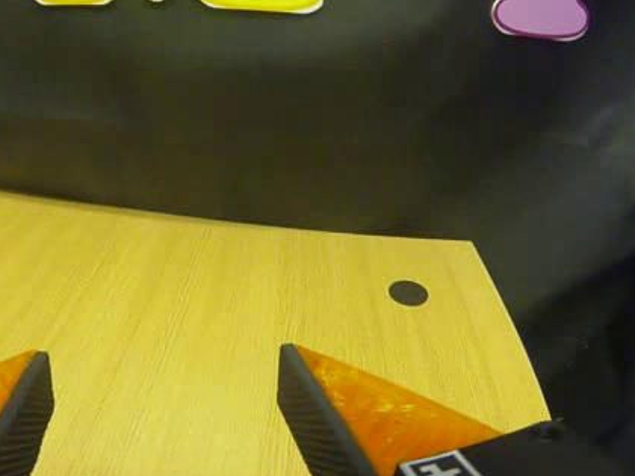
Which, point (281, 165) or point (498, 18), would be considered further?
point (281, 165)

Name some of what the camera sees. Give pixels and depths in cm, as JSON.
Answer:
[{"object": "bare wooden table", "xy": [165, 298], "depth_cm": 54.5}]

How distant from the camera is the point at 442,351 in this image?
0.552 m

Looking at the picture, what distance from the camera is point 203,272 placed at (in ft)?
1.970

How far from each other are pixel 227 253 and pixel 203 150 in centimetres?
16.2

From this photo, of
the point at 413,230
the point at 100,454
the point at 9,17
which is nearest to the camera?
the point at 100,454

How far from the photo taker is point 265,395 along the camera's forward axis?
46.2 centimetres

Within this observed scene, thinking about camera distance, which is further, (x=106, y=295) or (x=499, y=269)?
(x=499, y=269)

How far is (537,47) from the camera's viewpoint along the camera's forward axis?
51.0 centimetres

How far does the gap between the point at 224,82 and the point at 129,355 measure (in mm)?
361

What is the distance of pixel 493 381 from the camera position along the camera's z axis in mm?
515

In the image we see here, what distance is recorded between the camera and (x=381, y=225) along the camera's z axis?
0.712 meters

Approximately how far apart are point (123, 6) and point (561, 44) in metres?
0.540

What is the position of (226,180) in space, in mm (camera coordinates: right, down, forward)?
(-120, -86, 625)

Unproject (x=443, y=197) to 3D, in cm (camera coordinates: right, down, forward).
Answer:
(18.1, -5.7, 67.0)

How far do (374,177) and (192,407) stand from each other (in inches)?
15.35

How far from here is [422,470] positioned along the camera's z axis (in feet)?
0.292

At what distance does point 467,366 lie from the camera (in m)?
0.533
